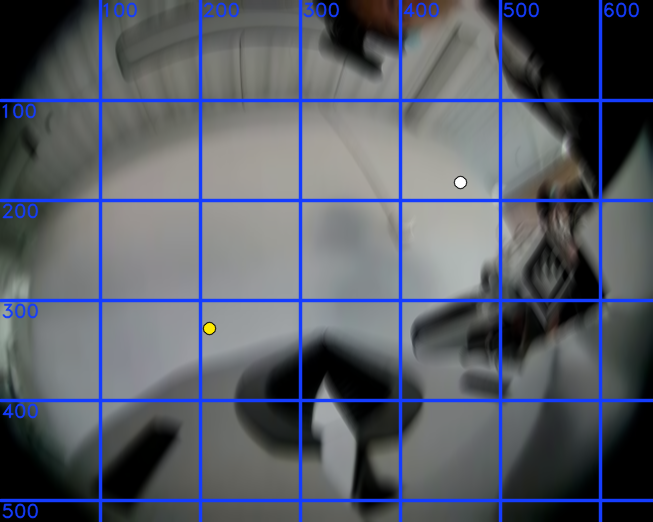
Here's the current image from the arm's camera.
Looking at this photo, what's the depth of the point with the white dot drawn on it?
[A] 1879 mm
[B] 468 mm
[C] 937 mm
C
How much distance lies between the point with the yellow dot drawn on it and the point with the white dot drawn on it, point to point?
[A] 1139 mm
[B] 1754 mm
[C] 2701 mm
B
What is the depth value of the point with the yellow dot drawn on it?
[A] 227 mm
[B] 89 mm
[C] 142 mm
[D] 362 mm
D
